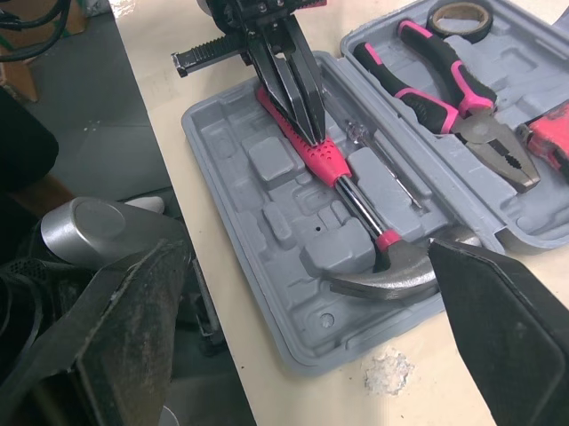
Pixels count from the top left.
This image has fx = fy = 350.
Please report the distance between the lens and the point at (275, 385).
18 cm

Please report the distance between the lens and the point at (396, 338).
18 cm

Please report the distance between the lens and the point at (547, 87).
23 cm

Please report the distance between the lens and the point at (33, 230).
38 cm

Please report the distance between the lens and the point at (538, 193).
20 cm

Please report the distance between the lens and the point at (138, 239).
42 cm

